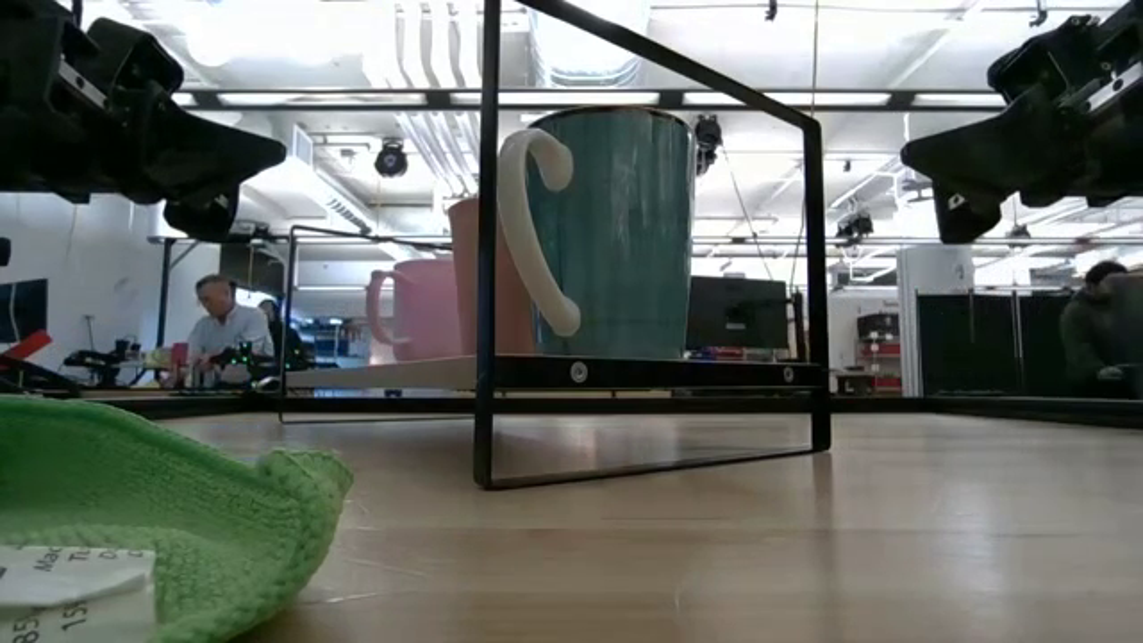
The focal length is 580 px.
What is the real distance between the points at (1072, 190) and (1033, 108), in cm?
6.4
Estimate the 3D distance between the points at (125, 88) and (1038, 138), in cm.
57.6
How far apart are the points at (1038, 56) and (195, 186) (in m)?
0.565
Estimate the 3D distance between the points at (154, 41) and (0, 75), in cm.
11.6
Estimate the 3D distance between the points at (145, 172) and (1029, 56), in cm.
57.4
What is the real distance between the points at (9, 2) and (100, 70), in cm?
7.3
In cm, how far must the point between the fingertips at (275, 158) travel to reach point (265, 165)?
0.9
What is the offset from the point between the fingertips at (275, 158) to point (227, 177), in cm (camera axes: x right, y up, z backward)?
-3.1, -1.4, 0.2
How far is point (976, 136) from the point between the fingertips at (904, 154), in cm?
4.1
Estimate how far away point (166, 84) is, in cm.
41.0
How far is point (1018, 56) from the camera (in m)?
0.399
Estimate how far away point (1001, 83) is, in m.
0.420
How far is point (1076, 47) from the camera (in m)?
0.368
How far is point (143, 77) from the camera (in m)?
0.390
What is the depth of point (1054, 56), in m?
0.376
